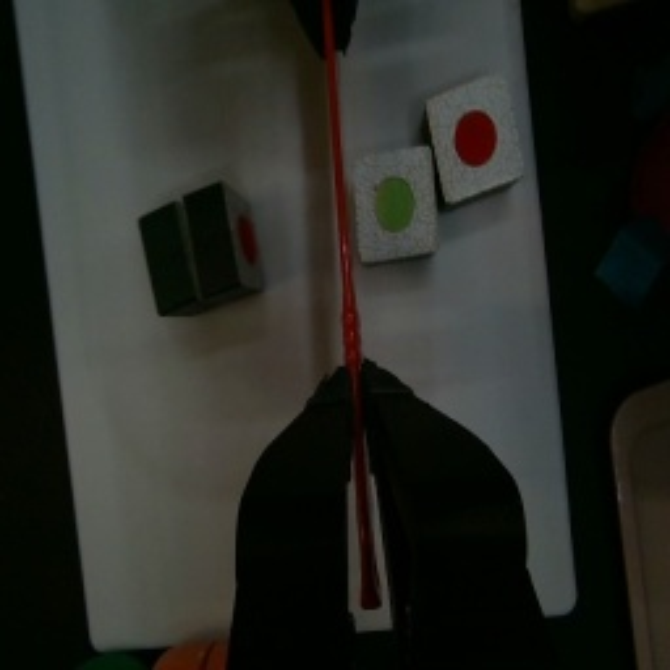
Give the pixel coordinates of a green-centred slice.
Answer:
(396,202)

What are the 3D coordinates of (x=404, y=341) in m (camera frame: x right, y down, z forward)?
(0.036, 0.002, 0.224)

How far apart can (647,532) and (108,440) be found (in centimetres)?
30.2

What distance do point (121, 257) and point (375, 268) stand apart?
154mm

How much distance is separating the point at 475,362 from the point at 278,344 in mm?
109

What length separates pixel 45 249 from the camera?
25.4cm

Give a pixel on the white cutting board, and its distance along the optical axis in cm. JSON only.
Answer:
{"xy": [105, 393], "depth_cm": 24.9}

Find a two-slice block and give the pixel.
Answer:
(205, 249)

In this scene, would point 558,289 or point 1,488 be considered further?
point 1,488

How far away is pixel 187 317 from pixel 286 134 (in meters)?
0.099

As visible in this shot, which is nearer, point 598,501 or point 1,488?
point 598,501

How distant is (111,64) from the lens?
0.815 ft

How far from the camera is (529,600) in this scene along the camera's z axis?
0.068 metres

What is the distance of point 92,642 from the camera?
9.81 inches

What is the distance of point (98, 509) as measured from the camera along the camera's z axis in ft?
0.817

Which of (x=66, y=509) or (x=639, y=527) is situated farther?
(x=66, y=509)

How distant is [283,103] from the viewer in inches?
9.20

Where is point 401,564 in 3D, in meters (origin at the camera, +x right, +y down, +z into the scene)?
(0.016, 0.043, 0.103)

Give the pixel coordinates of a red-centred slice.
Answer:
(475,137)

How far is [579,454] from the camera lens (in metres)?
0.213

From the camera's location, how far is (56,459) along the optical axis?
25.3 cm
